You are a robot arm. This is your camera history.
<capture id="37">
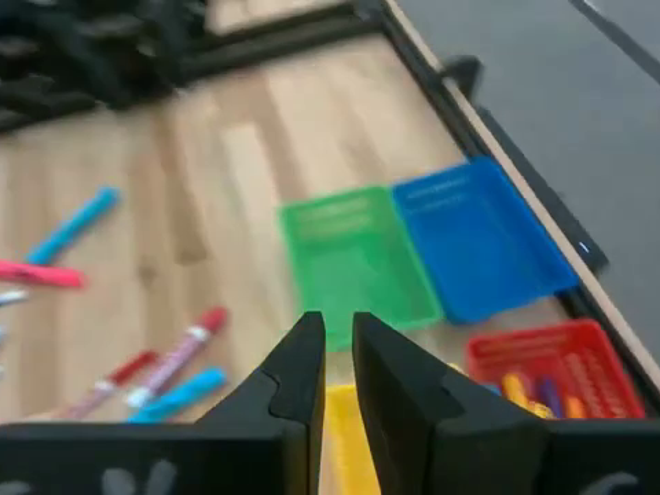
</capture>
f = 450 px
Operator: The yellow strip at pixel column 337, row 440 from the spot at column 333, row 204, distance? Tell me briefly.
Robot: Around 22.3 cm.
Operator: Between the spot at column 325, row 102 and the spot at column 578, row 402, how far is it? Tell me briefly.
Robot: Around 44.1 cm, point to point.
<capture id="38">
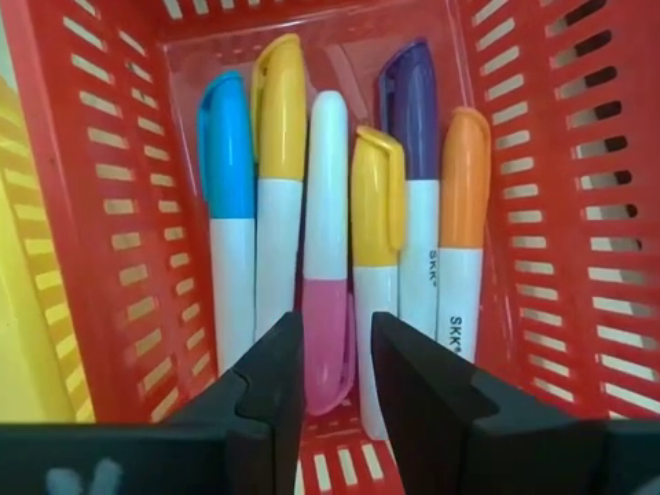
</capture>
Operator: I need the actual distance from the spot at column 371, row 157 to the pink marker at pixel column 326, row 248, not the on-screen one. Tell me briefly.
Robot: Close to 2.7 cm.
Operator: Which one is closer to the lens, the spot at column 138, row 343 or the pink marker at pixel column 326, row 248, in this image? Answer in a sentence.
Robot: I'd say the spot at column 138, row 343.
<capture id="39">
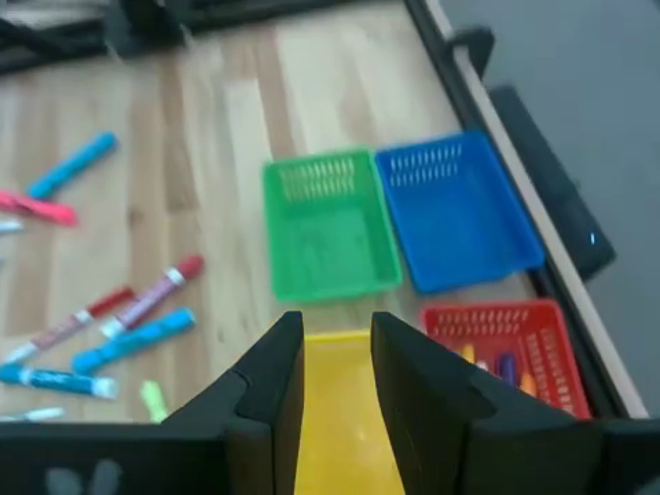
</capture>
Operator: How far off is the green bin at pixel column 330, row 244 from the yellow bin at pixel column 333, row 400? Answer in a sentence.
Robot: I'd say 15.9 cm.
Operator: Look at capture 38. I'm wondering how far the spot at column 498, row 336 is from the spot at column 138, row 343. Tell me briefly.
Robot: About 10.2 cm.
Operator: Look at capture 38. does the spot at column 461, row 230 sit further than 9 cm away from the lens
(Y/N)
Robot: Y
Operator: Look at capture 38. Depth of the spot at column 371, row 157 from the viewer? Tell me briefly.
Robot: 11.9 cm or so.
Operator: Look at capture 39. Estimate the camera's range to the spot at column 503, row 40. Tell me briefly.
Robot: Somewhere near 184.0 cm.
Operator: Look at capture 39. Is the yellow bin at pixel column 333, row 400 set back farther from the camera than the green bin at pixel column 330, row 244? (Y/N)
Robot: N
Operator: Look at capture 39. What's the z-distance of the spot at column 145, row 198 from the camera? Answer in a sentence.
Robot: It's about 50.4 cm away.
